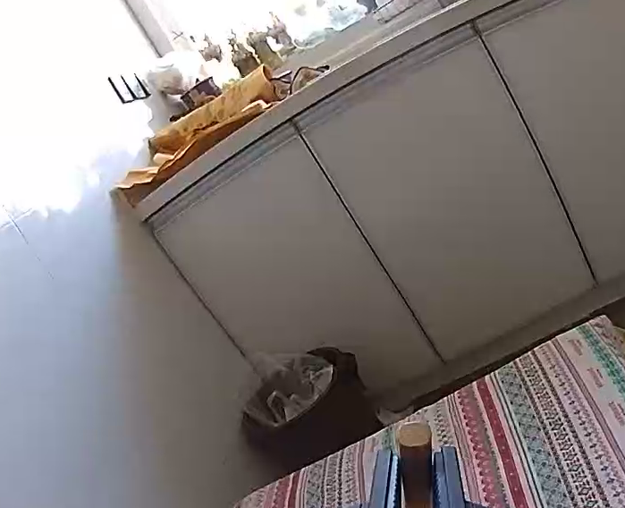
1. What's the z-distance of the spot at (471, 287) from the camera?
roughly 117.9 cm
2. How far is the spot at (504, 38) located from the spot at (139, 478)?
roughly 103.0 cm
3. How far off is the spot at (113, 436) from whoever took this picture?
roughly 80.7 cm
4. Between the spot at (86, 413) and the spot at (504, 38), which is further from where the shot was taken?
the spot at (504, 38)
5. In this image, which is closer: the spot at (443, 105) or the spot at (139, 478)?
the spot at (139, 478)
6. how far between the spot at (113, 436) and the spot at (86, 413)
roughly 5.9 cm
7. Estimate the real-world distance between the spot at (471, 287) and the spot at (443, 105).
roughly 40.7 cm
8. Let me know the depth of the spot at (570, 177).
roughly 106.3 cm
